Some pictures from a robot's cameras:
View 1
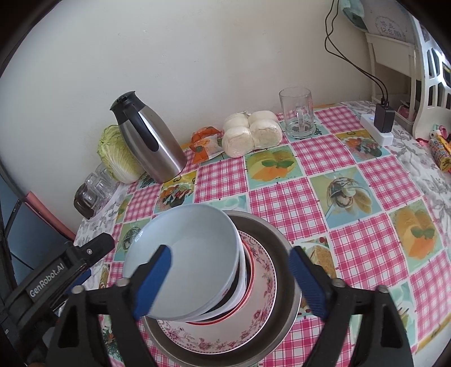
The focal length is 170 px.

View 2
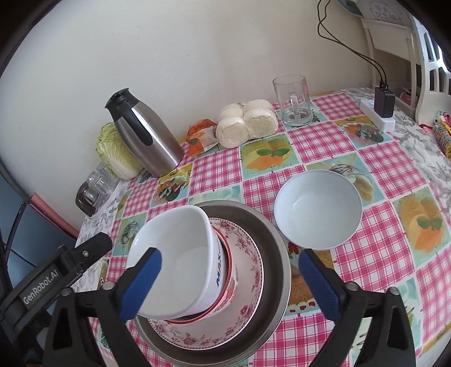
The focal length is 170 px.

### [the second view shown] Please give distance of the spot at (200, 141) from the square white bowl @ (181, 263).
Approximately 31.4 cm.

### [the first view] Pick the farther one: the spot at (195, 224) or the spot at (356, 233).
It's the spot at (356, 233).

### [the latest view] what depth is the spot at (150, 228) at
It's 17.9 cm away.

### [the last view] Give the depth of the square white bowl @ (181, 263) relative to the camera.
I'd estimate 20.2 cm.

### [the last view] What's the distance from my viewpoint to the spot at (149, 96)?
Roughly 46.4 cm from the viewpoint.

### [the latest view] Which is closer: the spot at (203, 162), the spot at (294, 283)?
The spot at (294, 283), I think.

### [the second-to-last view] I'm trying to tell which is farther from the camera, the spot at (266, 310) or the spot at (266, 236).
The spot at (266, 236) is further.

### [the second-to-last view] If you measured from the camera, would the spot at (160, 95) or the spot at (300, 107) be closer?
The spot at (300, 107) is closest.

